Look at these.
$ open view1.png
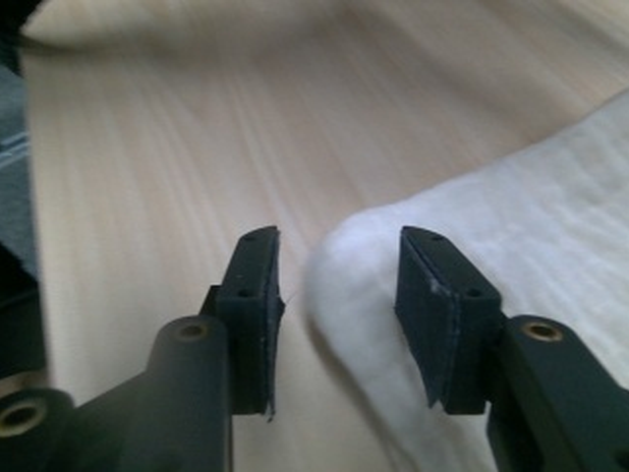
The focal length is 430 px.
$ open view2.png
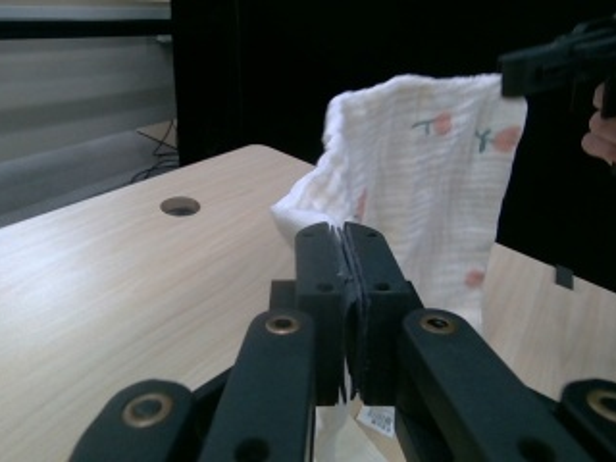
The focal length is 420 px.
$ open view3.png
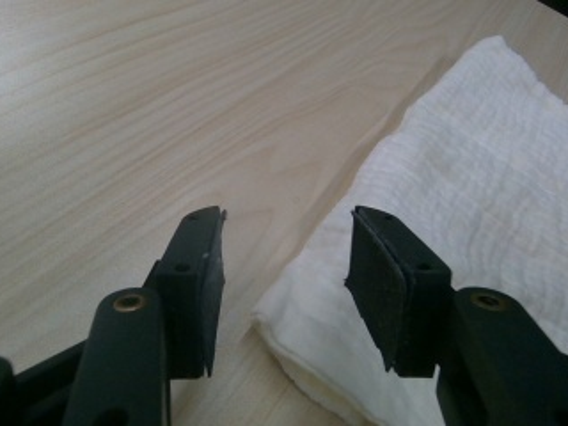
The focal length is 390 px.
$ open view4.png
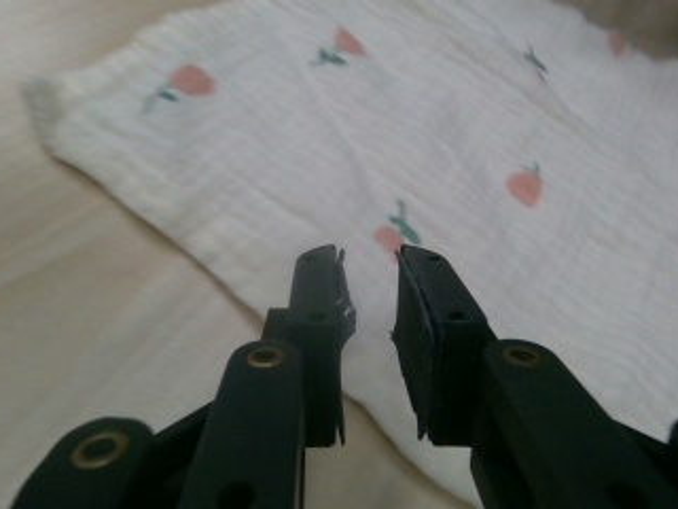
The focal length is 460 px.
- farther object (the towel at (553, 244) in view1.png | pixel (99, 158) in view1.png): pixel (99, 158) in view1.png
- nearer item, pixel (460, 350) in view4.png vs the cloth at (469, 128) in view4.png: pixel (460, 350) in view4.png
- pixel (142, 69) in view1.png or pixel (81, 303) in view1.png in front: pixel (81, 303) in view1.png
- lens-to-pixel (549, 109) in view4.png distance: 9 in
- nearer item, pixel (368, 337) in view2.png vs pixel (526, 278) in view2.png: pixel (368, 337) in view2.png
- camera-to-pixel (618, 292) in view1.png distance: 5 in
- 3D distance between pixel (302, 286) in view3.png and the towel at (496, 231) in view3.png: 5 in
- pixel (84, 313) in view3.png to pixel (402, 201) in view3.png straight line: 5 in
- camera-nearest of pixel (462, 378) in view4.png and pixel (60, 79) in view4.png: pixel (462, 378) in view4.png
